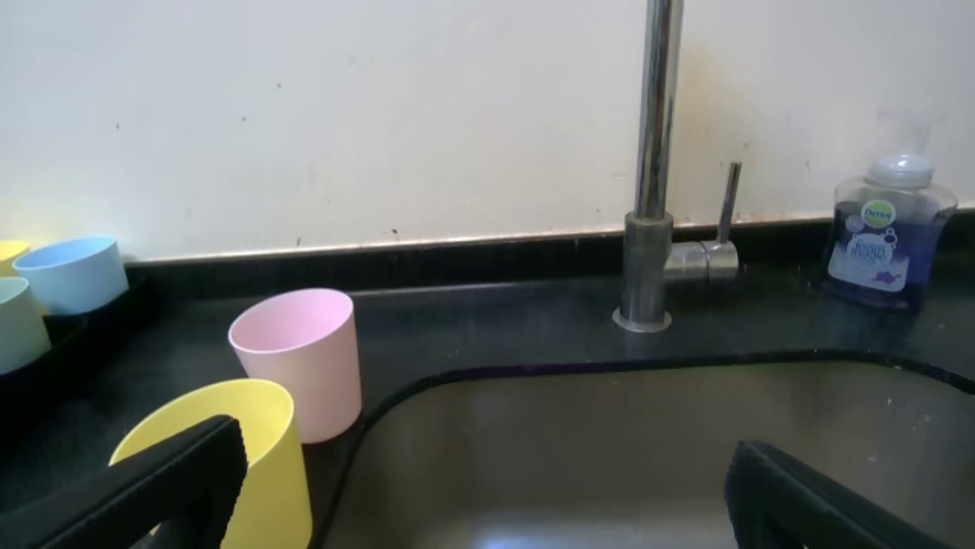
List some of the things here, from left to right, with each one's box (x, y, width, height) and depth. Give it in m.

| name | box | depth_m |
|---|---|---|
| black tray | [0, 278, 160, 160] | 0.416 |
| blue cup | [14, 236, 114, 78] | 0.437 |
| yellow cup | [110, 378, 202, 171] | 0.219 |
| pink cup | [229, 288, 132, 156] | 0.345 |
| metal sink | [324, 363, 651, 186] | 0.410 |
| metal faucet | [612, 0, 128, 332] | 0.384 |
| soap dispenser bottle | [821, 152, 136, 158] | 0.395 |

